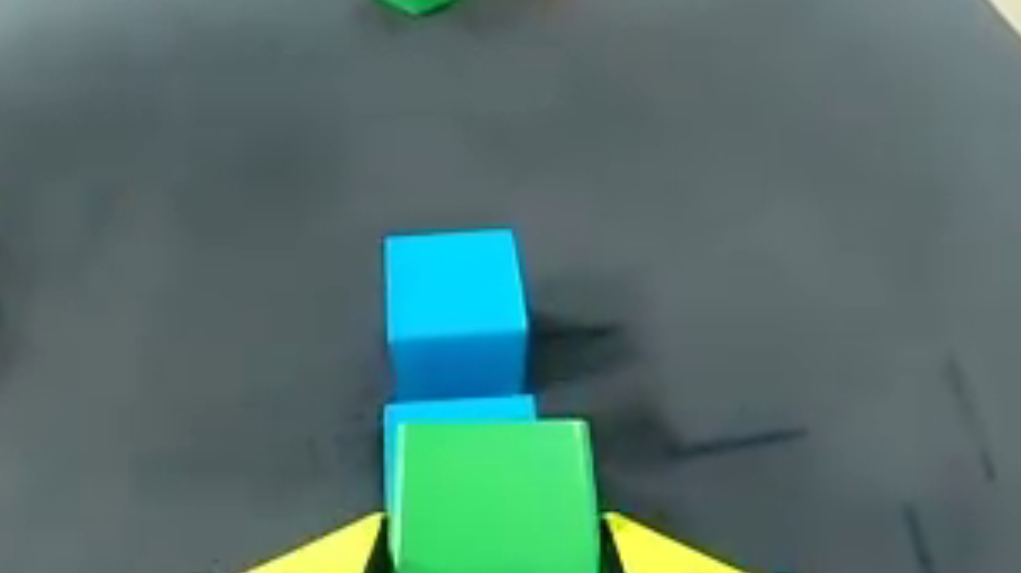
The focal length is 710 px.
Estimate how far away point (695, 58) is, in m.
0.27
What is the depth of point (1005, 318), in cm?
19.1
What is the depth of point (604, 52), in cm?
26.7
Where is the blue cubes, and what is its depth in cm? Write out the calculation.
Pixel: (456, 301)
Edge pixels: (384, 321), (526, 313)
Size in pixels = √((526 − 384)² + (321 − 313)²) = 142 px
True size ≈ 3.0 cm
Depth = focal length × true size ÷ size in pixels = 710 × 3.0 ÷ 142 = 15.0 cm
